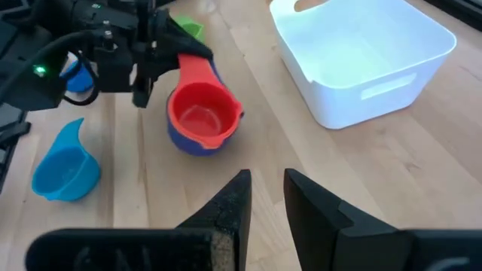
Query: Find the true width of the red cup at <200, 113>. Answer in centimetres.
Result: roughly 8 centimetres
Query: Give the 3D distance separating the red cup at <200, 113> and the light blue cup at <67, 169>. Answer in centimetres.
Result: My estimate is 21 centimetres.
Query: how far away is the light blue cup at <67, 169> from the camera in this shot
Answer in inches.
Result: I'd estimate 13 inches.
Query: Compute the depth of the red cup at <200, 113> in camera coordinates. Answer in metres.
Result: 0.29 metres from the camera.
